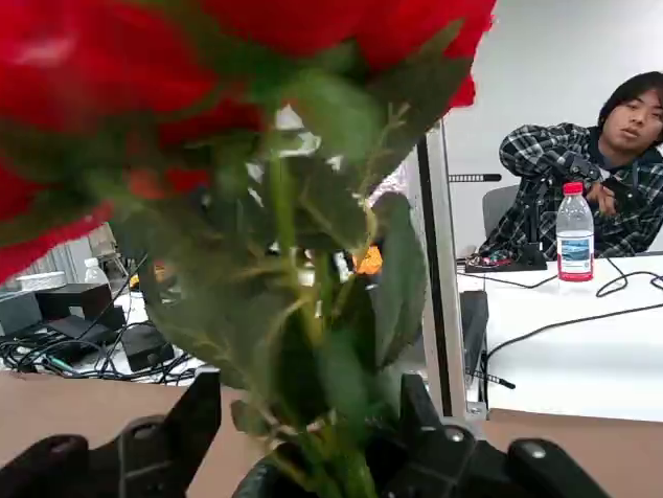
The estimated depth of the point at column 328, row 133 from the camera is 3.9 inches.
In camera coordinates, the point at column 616, row 388 has a depth of 19.3 inches.
Comparing how far the point at column 604, row 107 and the point at column 199, row 123 are from the camera, the farther is the point at column 604, row 107.
Taking depth into account, the point at column 387, row 269 and the point at column 250, row 213 are 1.7 inches apart.
Measured from the camera, the point at column 250, row 213 is 4.1 inches away.
Relative to the camera, the point at column 387, row 269 sits at a depth of 4.7 inches.
Straight-line distance, the point at column 604, row 107 to the point at column 270, row 66: 68.5 inches.
The distance between the lens and the point at column 270, row 66 is 3.6 inches.
